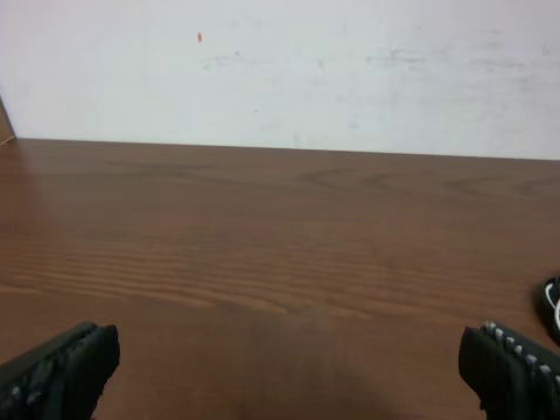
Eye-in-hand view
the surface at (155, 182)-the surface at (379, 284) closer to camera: The surface at (379, 284).
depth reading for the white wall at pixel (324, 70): 54.0 cm.
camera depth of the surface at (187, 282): 35.2 cm.
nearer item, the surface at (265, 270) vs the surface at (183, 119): The surface at (265, 270).
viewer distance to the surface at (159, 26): 53.7 cm.
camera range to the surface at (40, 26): 55.8 cm.
